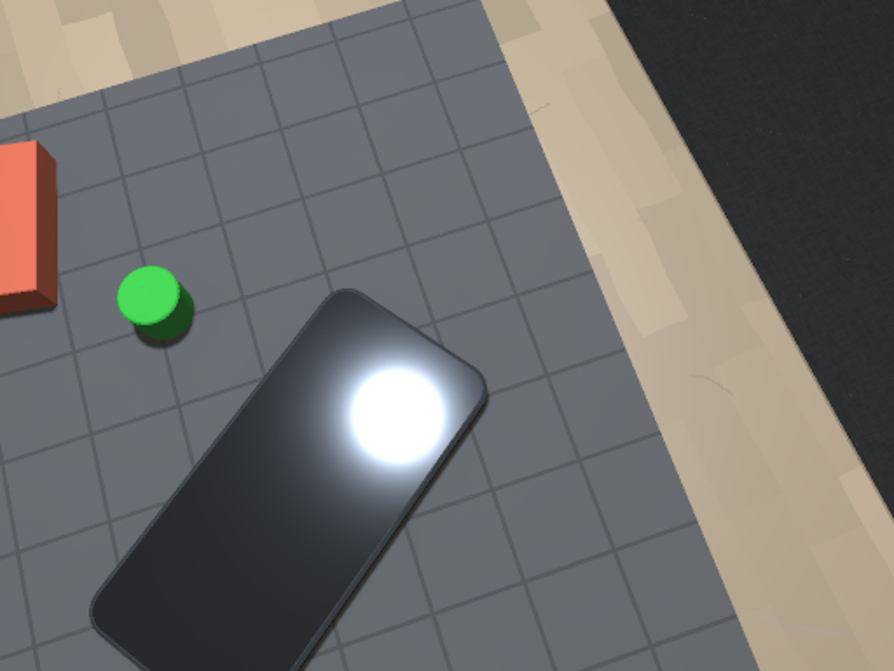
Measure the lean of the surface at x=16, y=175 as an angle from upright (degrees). ~90 deg
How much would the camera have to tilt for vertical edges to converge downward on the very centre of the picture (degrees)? ~18 deg
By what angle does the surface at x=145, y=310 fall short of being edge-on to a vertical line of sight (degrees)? ~90 deg
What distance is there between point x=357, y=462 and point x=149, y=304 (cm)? ~10.1 centimeters
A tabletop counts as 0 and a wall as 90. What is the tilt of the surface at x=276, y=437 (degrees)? ~0 deg
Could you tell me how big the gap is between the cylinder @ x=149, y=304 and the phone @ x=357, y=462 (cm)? ~4.1 centimeters
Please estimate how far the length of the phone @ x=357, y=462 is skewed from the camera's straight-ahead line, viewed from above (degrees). ~40 deg
